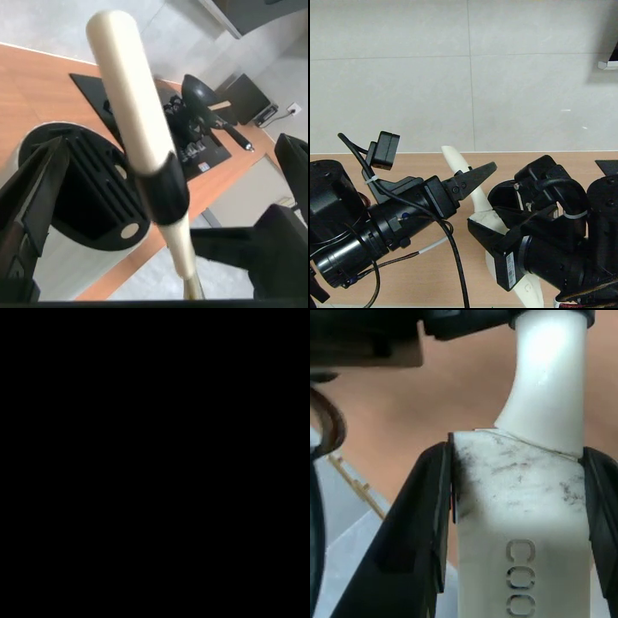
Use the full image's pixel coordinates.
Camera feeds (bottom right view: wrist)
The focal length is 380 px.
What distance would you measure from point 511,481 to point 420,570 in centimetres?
4.9

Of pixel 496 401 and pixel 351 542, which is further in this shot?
pixel 351 542

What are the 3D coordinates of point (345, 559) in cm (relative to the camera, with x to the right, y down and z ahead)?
(-41.0, 33.1, 133.7)

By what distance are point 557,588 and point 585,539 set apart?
0.69 inches

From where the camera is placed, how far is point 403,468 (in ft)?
1.57

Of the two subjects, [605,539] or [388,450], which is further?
[388,450]

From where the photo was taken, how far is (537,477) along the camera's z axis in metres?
0.12

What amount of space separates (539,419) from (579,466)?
0.066ft

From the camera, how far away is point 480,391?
53.5cm

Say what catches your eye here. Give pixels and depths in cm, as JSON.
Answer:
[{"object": "cream-white plastic slotted spatula", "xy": [549, 360], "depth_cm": 12.1}]

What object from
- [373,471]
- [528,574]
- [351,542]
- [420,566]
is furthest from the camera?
[351,542]

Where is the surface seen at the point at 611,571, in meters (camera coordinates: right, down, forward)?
(0.035, 0.026, 0.088)

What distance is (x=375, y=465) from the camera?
19.36 inches

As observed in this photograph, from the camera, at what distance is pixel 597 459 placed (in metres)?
0.12

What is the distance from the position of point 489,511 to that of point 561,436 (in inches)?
1.32

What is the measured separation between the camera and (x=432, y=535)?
0.307ft

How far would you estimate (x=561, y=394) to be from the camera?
12.1 centimetres

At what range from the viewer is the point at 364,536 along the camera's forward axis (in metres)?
1.40
